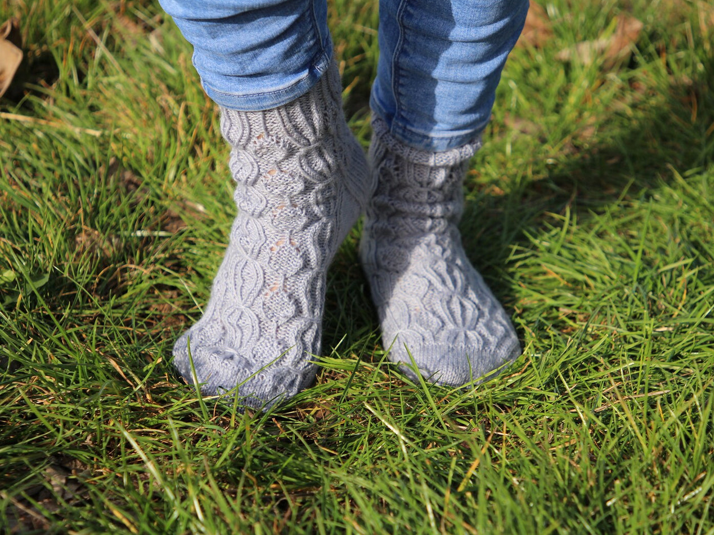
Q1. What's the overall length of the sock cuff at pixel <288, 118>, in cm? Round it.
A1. approx. 9 cm

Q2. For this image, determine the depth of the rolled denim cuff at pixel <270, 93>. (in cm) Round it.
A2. approx. 62 cm

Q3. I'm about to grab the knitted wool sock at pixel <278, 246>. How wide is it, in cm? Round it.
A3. approx. 8 cm

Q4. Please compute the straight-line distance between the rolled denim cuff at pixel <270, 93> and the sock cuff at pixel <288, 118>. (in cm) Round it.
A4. approx. 3 cm

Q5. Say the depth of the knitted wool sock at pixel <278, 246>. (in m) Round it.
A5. approx. 0.73 m

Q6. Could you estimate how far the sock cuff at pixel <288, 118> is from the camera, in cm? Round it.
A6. approx. 65 cm

